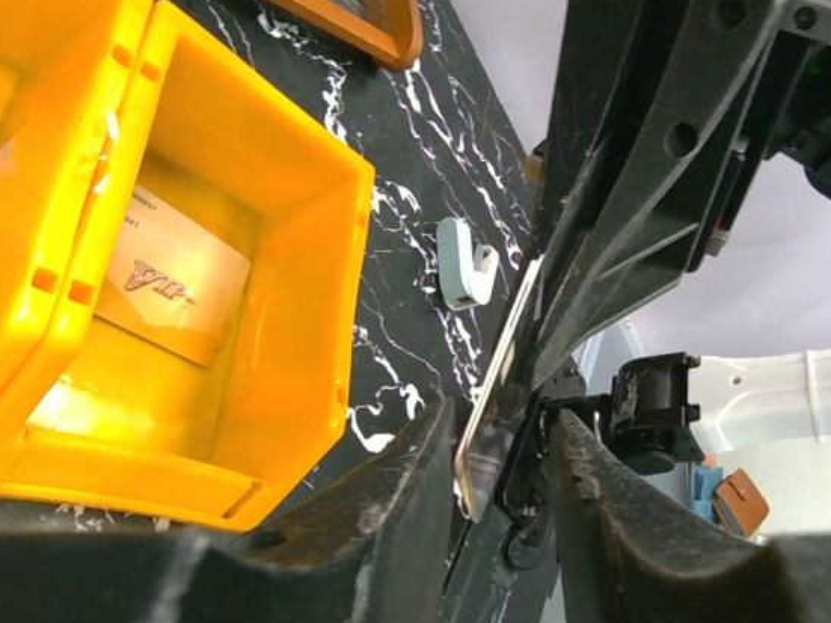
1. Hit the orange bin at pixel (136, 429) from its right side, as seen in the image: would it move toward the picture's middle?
no
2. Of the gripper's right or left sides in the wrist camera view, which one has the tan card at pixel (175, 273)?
left
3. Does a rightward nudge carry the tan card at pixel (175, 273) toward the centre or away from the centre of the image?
toward the centre
